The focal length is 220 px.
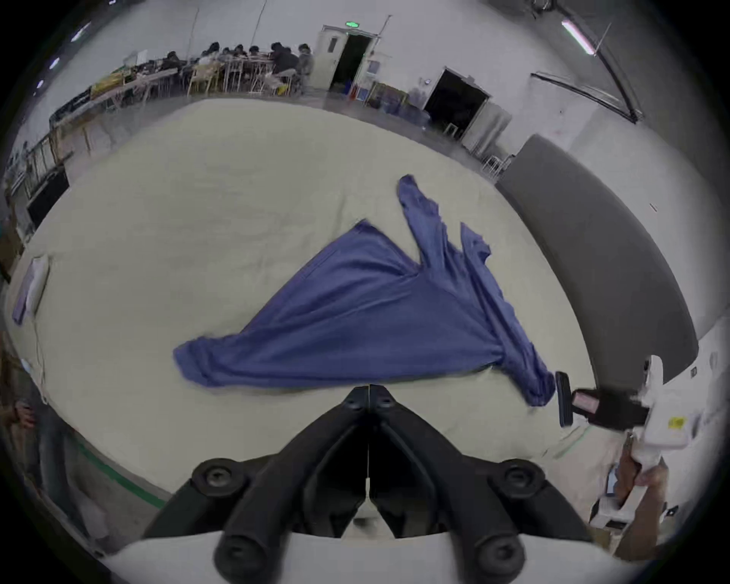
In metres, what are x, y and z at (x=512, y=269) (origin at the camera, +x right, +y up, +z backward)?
(0.454, 0.071, -0.566)

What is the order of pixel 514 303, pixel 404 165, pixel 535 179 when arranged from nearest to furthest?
pixel 514 303, pixel 404 165, pixel 535 179

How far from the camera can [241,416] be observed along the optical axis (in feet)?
0.59

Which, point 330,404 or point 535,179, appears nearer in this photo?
point 330,404

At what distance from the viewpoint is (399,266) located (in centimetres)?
37.0

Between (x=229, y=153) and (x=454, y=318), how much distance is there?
657mm

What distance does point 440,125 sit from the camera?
5.43 meters

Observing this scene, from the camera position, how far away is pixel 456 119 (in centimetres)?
512.8

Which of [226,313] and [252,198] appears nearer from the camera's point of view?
[226,313]

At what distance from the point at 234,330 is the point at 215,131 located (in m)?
0.72

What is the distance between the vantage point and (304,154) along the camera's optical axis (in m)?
0.51

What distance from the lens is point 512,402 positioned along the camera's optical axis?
0.30 meters

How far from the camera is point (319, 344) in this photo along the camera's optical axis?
0.823ft

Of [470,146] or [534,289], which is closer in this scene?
[534,289]

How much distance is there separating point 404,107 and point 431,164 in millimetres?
5498

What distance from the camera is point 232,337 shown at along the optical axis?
0.22 meters

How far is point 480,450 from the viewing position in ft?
0.77

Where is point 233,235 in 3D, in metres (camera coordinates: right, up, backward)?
(-0.211, 0.092, -0.297)

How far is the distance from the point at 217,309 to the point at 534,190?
1450mm

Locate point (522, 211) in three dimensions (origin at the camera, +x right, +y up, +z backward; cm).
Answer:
(91.4, 47.3, -98.1)

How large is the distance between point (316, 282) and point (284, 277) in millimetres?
47

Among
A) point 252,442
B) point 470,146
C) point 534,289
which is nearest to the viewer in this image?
point 252,442

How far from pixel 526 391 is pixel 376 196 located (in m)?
0.54
